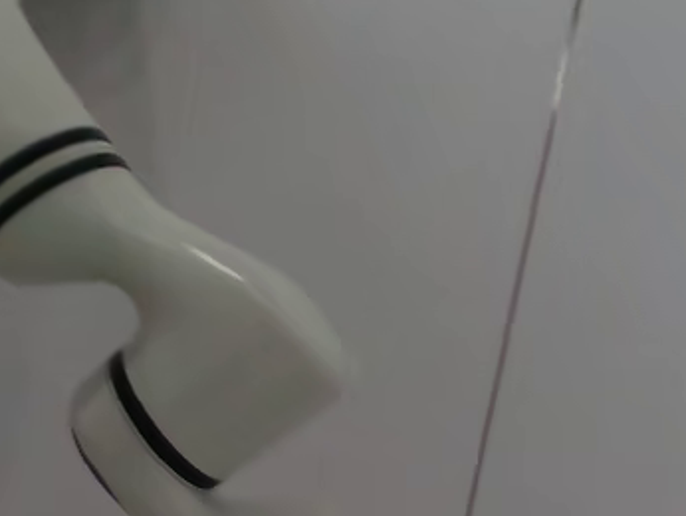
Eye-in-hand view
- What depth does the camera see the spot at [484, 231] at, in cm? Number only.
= 82.1
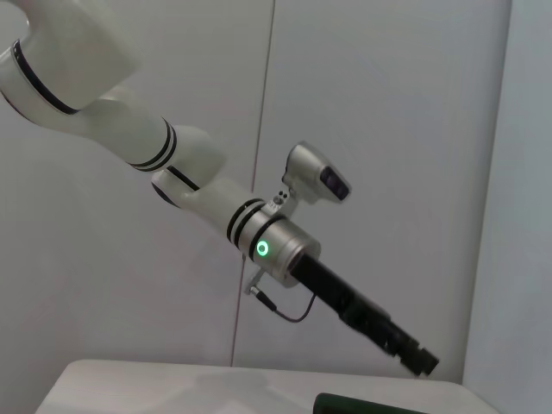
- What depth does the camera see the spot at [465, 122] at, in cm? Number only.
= 80.3
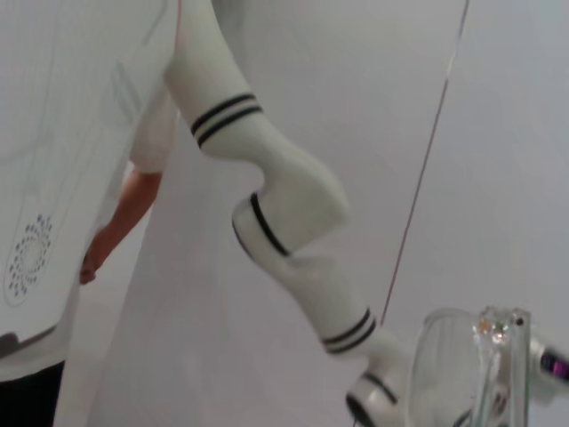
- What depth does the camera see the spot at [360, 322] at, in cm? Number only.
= 50.9
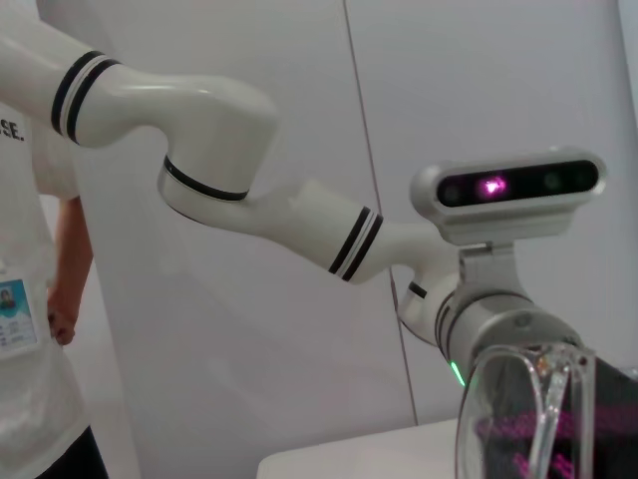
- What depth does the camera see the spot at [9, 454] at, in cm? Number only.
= 65.8
